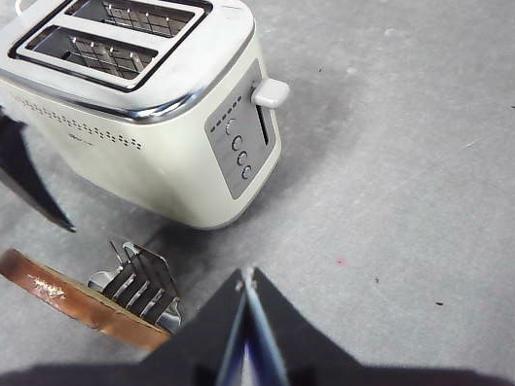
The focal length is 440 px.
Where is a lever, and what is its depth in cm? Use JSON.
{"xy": [272, 92], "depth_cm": 36.4}
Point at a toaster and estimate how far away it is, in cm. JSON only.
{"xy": [141, 90], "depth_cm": 32.5}
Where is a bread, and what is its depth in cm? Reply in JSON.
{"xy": [73, 298], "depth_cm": 28.0}
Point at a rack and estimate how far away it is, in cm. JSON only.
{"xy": [137, 278], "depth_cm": 43.5}
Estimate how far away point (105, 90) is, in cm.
33.5
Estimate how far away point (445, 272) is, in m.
0.38
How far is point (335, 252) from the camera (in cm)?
41.6
